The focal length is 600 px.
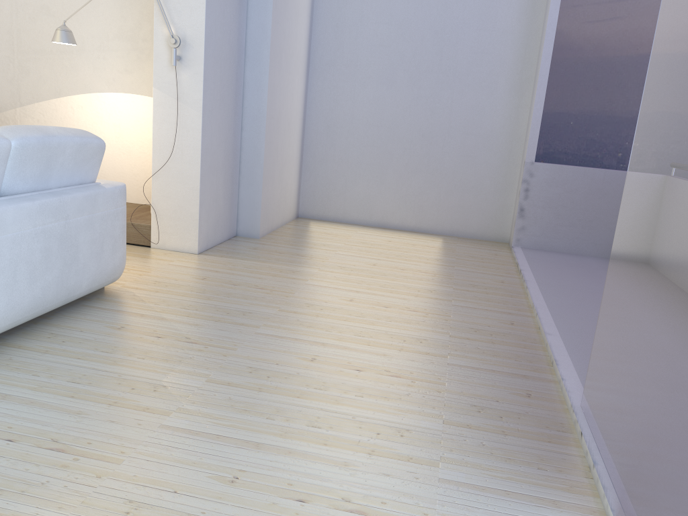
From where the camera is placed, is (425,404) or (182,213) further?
(182,213)

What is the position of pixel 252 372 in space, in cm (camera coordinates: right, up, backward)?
(-36, -46, -237)

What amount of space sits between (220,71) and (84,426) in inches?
112

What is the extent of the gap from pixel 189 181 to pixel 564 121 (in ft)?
21.8

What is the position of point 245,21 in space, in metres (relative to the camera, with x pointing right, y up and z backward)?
(-0.73, 1.75, -4.40)

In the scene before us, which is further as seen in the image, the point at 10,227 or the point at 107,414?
the point at 10,227

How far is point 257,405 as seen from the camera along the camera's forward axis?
211 centimetres

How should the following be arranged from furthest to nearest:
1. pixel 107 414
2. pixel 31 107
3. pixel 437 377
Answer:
pixel 31 107, pixel 437 377, pixel 107 414

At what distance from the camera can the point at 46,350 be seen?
2.40 meters

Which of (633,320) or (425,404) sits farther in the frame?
(425,404)

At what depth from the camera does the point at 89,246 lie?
9.35ft

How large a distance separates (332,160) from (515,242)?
1.86 meters

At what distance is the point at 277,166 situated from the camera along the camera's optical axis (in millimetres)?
4977

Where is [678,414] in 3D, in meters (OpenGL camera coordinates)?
(0.77, -0.36, -1.36)

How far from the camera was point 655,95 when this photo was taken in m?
1.85

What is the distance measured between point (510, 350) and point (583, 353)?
34 centimetres

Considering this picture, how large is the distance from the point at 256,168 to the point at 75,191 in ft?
6.60

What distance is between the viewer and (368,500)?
1649 millimetres

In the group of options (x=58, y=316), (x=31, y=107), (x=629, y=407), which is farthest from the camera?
(x=31, y=107)

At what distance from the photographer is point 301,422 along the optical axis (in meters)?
2.02

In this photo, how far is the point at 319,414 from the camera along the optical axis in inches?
82.3

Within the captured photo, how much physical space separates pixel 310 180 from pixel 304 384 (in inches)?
146

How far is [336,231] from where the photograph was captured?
5346mm
